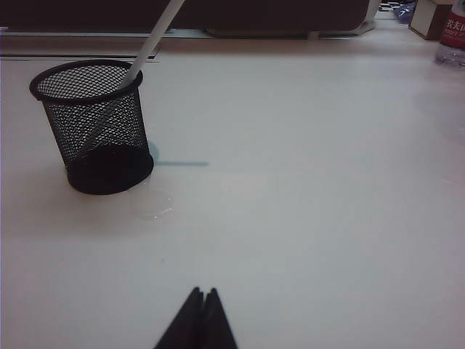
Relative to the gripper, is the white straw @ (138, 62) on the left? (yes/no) yes
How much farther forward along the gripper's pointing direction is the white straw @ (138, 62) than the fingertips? In the gripper's forward direction, the gap from the tips to the white straw @ (138, 62) measures 210 mm.
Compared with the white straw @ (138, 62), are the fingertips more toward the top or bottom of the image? The fingertips are nearer the bottom of the image than the white straw @ (138, 62).
